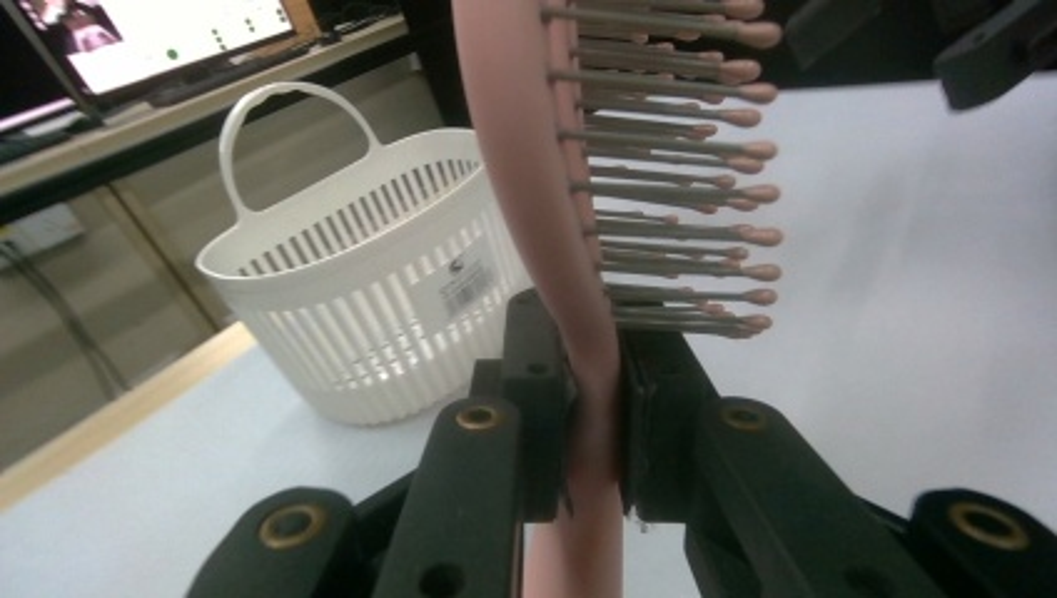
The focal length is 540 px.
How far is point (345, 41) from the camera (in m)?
1.367
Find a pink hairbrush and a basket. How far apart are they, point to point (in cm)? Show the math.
Pink hairbrush: pixel (584, 93), depth ≈ 7.3 cm
Basket: pixel (365, 275), depth ≈ 22.6 cm
Offset across the image ≈ 7.8 cm
Depth offset = 22.6 - 7.3 = 15.3 cm
Total distance = √(offset across the image² + depth offset²) = √(7.8² + 15.3²) = 17.2 cm
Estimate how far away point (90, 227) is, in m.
1.149
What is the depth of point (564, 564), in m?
0.087
